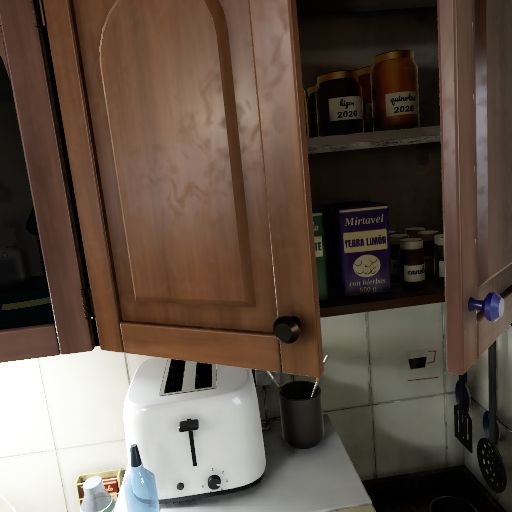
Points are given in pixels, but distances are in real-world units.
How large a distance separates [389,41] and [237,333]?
0.771 metres

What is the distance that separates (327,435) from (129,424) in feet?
1.398

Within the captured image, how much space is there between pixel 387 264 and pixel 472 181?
1.027 feet

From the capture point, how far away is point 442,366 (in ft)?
3.762

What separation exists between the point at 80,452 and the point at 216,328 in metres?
0.704

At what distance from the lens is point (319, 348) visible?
0.552 meters

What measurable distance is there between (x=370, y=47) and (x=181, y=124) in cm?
62.0

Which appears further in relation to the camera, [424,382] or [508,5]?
[424,382]

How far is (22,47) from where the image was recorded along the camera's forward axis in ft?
2.114

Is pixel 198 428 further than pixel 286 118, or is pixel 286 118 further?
pixel 198 428

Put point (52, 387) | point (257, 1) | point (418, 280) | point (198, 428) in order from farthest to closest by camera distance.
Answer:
point (52, 387) → point (418, 280) → point (198, 428) → point (257, 1)

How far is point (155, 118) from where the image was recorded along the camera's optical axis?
58.8 cm

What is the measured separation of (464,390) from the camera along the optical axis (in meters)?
1.028

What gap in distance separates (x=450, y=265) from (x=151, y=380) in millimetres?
611

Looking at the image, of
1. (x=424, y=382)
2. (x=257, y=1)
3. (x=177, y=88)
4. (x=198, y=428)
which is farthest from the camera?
(x=424, y=382)

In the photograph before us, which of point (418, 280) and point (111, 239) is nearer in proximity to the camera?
point (111, 239)

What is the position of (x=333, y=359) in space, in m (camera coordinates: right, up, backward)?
(0.192, -0.256, -1.113)

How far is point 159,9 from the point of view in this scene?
1.815 feet

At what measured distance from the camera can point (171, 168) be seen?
0.592 m

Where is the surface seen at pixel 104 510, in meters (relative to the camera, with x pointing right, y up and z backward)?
(-0.311, -0.523, -0.924)

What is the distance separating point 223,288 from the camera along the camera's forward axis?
1.943 feet

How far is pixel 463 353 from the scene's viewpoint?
1.705 feet

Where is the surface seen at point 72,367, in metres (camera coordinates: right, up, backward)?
(-0.429, -0.260, -1.051)
